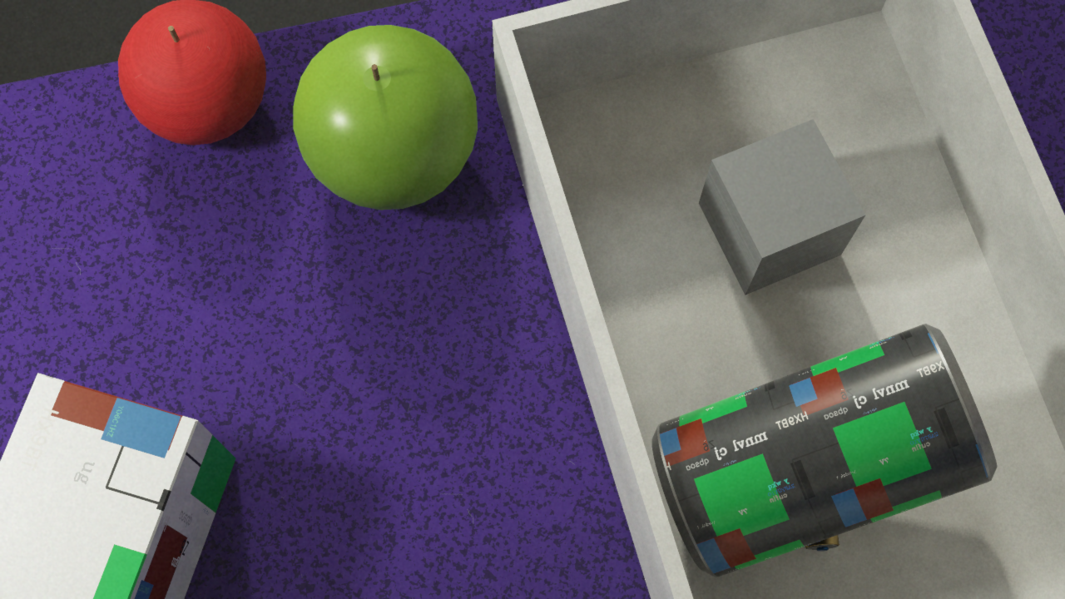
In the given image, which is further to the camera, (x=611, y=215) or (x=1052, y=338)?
(x=611, y=215)

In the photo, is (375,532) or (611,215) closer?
(375,532)

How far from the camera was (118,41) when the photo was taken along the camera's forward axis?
65.78 inches

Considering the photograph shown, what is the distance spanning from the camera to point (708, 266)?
2.063ft

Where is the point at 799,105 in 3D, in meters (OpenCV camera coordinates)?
(0.127, -0.093, 0.655)

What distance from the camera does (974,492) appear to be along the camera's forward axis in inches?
23.46

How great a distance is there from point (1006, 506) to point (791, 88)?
21.6 cm

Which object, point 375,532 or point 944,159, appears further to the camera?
point 944,159

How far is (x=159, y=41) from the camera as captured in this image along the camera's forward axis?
601mm

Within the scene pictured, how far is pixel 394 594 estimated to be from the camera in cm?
58.5

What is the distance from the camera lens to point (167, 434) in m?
0.53

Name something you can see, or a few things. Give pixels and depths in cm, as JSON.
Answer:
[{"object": "can", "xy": [822, 452], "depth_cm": 52.0}]

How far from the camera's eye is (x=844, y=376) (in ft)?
1.74

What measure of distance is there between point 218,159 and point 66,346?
111mm

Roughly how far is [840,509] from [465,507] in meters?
0.16

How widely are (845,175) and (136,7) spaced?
4.120 feet

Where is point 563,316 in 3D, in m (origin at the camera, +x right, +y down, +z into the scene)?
(0.014, 0.008, 0.624)

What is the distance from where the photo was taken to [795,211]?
1.917ft
